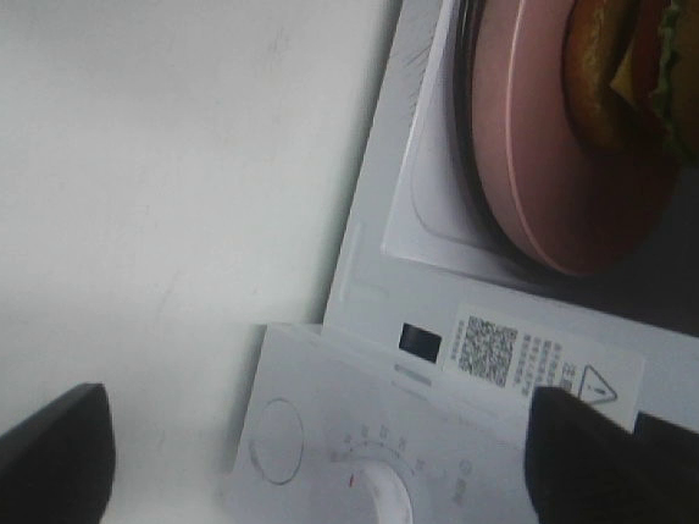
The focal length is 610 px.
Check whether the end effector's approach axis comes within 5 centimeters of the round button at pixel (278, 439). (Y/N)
N

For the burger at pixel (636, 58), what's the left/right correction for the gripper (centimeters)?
15.5 centimeters to the right

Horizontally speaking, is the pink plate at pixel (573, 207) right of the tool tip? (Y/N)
Y

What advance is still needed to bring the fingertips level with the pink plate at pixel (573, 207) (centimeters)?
about 22.9 centimeters

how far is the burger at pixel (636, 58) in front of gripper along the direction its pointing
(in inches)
about 8.2 inches

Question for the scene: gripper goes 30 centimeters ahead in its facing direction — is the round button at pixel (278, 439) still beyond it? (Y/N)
N

